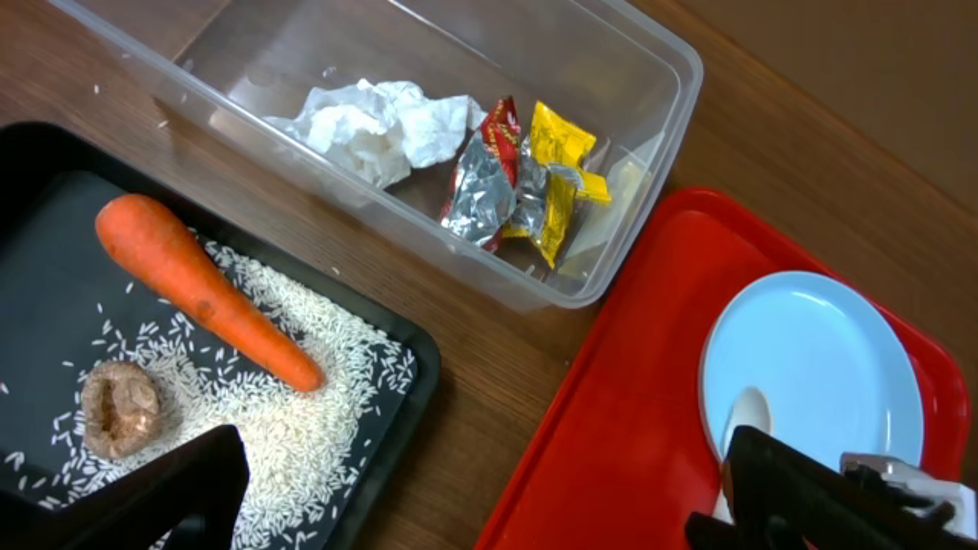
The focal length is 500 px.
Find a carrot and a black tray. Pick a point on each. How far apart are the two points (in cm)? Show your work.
Carrot: at (207, 291), depth: about 27.2 cm
Black tray: at (407, 359), depth: about 31.4 cm
Difference across the image: about 11.3 cm
Depth difference = 31.4 - 27.2 = 4.2 cm
Total distance = sqrt(difference across the image^2 + depth difference^2) = sqrt(11.3^2 + 4.2^2) = 12.1 cm
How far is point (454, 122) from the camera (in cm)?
31.6
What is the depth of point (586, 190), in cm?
29.2
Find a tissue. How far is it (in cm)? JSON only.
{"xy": [375, 124], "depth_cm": 28.7}
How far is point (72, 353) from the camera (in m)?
0.275
